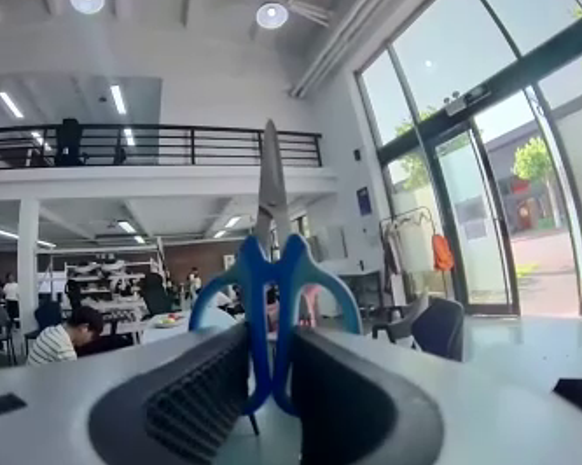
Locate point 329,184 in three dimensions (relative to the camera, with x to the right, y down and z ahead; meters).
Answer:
(0.755, -0.926, 5.025)

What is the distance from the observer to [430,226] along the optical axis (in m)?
3.401

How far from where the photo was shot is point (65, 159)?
3678 mm

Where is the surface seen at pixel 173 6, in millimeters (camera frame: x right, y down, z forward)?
(-2331, -4460, 3801)

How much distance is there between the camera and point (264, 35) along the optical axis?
15.374 feet

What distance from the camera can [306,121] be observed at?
5.303 metres

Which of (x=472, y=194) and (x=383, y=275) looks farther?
(x=383, y=275)

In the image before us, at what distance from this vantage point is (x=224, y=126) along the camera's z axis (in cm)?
459.6

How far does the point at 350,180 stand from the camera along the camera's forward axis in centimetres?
467.4

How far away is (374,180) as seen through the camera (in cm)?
418.5

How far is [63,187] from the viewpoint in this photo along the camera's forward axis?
10.488ft

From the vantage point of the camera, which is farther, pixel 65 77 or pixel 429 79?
pixel 65 77

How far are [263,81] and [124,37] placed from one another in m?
3.178

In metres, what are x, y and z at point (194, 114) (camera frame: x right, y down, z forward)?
(-1.811, -2.194, 4.427)

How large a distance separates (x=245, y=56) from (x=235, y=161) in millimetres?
2581

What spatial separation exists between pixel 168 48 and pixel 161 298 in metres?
4.971

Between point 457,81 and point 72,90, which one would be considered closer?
point 457,81

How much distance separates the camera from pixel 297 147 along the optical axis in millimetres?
5127

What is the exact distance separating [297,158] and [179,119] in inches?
95.54

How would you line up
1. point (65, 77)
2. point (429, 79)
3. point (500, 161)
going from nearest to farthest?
point (500, 161), point (429, 79), point (65, 77)

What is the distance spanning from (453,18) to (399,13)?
91.8cm

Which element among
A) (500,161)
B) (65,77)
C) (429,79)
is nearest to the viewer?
(500,161)

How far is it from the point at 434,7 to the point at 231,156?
164.02 inches
